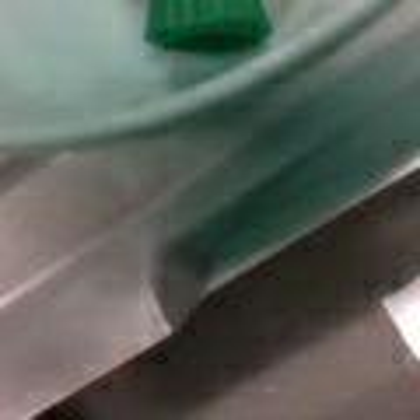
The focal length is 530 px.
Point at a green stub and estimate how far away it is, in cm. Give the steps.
Pixel: (211, 26)
Endpoints: (148, 26), (267, 26)
Apparent span = 267 - 148 = 119 px
Actual span: about 1.8 cm
Distance = focal length * actual span / apparent span = 530 * 1.8 / 119 = 8.0 cm
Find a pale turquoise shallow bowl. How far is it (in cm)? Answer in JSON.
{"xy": [75, 71], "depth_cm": 10.0}
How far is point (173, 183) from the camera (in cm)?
10.5
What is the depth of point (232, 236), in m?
0.097
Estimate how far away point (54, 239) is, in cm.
10.9
